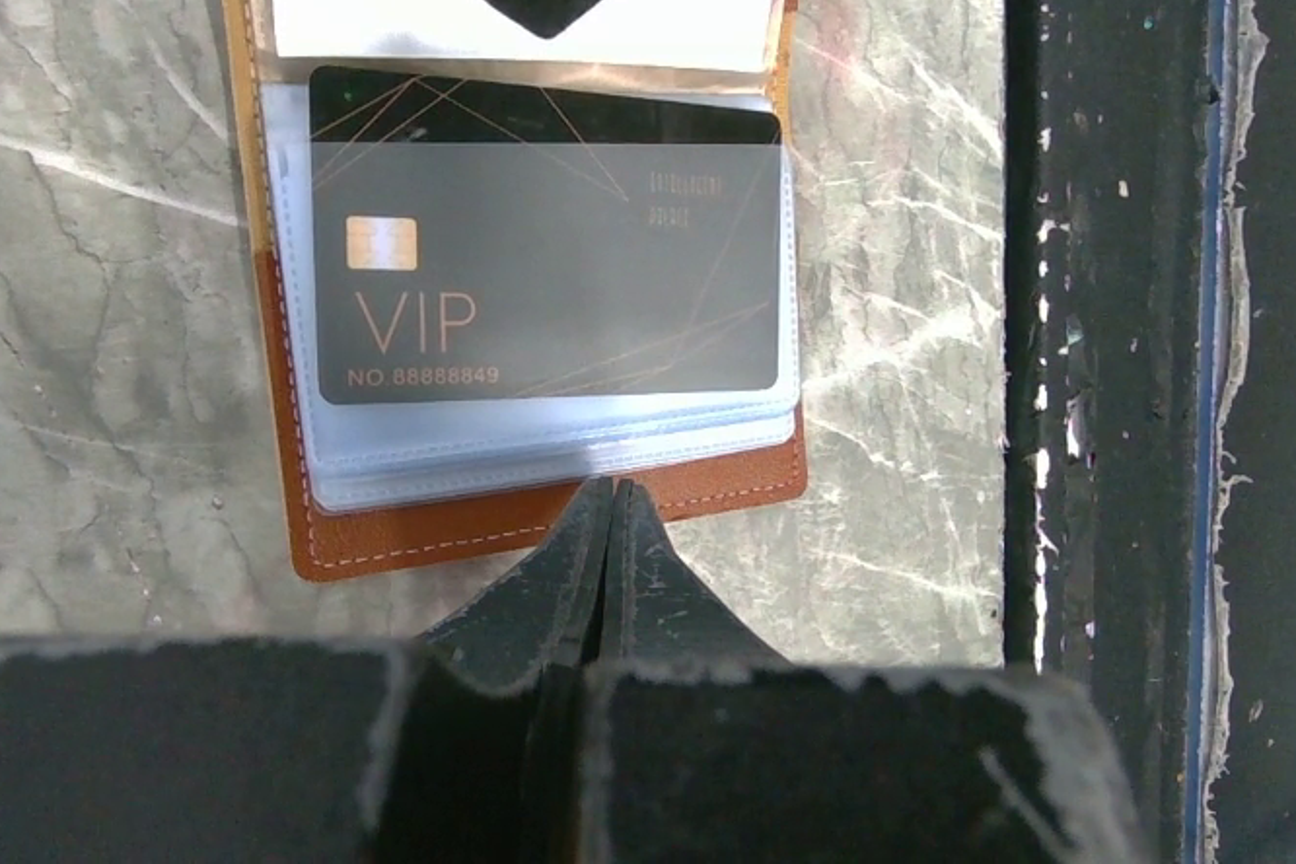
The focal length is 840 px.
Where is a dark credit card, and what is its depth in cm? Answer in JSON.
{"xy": [549, 220], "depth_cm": 14.8}
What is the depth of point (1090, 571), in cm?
22.6
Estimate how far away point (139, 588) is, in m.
0.139
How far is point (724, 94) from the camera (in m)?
0.160
